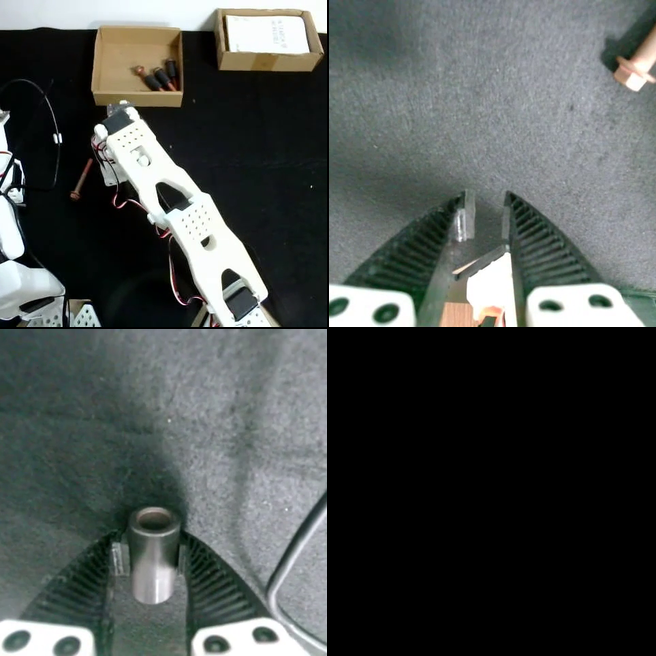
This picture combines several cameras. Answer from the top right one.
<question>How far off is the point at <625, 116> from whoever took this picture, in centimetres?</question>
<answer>16.8 centimetres</answer>
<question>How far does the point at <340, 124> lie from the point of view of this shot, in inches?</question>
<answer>6.5 inches</answer>
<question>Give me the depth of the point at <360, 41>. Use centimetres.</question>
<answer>13.9 centimetres</answer>
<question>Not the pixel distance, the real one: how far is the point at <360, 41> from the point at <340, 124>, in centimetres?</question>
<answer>4.7 centimetres</answer>
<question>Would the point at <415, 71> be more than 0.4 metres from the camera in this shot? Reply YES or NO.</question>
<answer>NO</answer>
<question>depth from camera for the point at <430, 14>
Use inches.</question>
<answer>5.2 inches</answer>
